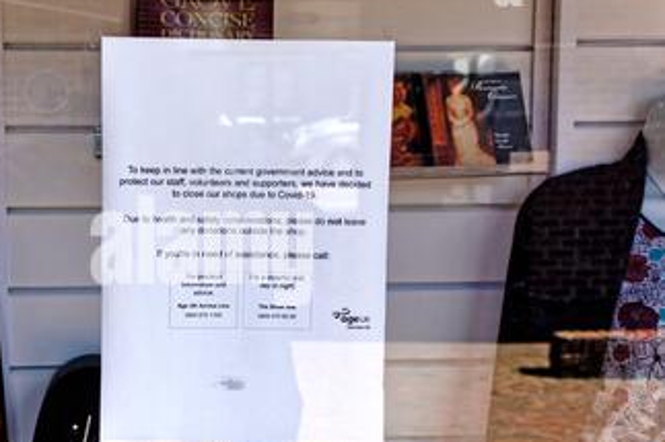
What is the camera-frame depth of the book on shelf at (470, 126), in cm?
253.7
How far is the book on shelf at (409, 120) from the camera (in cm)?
247.5
